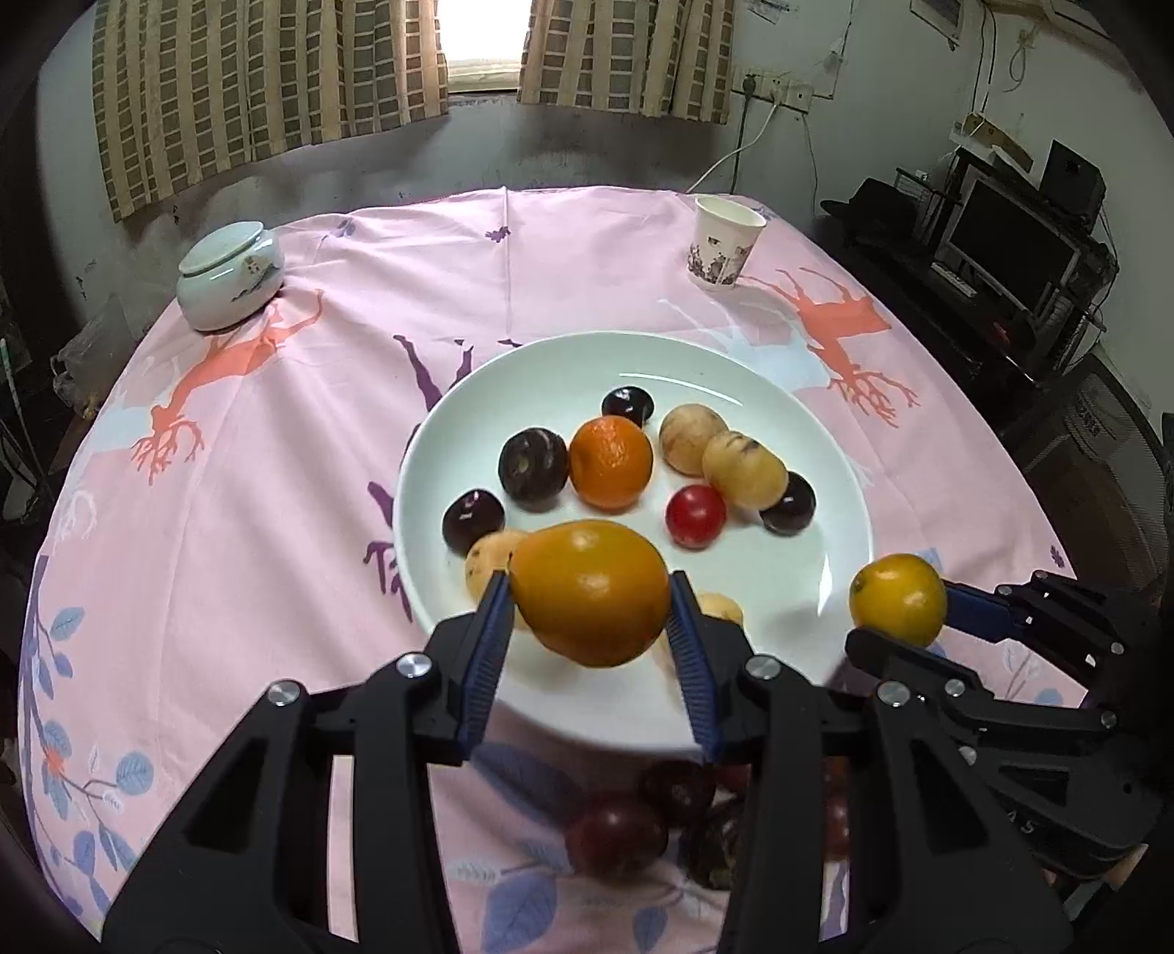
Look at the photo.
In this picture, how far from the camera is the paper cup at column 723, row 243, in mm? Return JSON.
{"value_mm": 372}
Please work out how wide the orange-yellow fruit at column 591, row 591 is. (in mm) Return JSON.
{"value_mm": 38}
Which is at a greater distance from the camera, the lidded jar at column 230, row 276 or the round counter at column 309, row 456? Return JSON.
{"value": "lidded jar"}
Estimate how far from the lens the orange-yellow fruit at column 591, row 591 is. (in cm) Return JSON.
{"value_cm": 9.9}
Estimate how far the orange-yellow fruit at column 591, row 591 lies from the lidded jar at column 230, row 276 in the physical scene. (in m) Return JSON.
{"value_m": 0.469}
